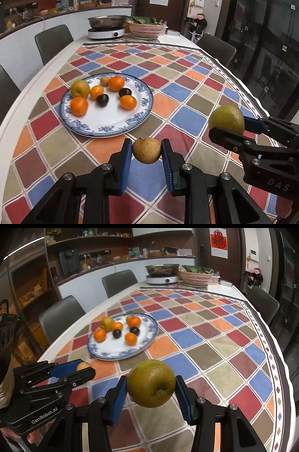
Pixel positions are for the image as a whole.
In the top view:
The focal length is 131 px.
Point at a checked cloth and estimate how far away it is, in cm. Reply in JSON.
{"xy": [177, 96], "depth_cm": 33.2}
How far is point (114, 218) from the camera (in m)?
0.13
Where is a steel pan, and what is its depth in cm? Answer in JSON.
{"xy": [106, 27], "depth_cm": 65.7}
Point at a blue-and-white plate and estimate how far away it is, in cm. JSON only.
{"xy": [108, 125], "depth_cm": 23.6}
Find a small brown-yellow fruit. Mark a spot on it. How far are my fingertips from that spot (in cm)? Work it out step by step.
Where the fingertips would meet: at (146, 143), depth ≈ 13.1 cm
Small brown-yellow fruit: at (146, 150), depth ≈ 10.5 cm
Ahead = object depth - fingertip depth = 10.5 - 13.1 = -2.6 cm
Right of the fingertips ≈ 0.0 cm
Down from the fingertips ≈ 0.0 cm
Distance = √(ahead² + right² + down²) = √((-2.6)² + 0.0² + 0.0²) = 2.6 cm
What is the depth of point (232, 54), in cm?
59.9
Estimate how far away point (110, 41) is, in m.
0.67
